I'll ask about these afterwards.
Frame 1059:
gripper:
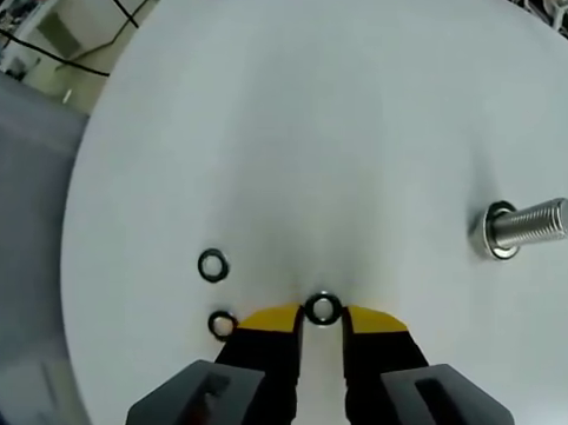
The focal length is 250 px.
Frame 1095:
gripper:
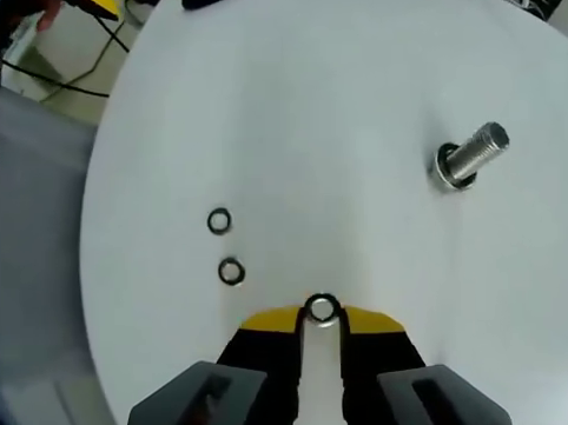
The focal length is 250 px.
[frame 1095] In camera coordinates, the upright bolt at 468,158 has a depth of 4.6 inches.
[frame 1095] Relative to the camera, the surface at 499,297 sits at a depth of 5.2 inches.
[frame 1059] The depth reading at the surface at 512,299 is 4.3 inches.
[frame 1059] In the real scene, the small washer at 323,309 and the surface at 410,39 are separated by 8.5 inches, point to point.
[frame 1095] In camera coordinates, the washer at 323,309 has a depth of 5.0 inches.
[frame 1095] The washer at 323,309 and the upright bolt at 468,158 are 4.8 inches apart.
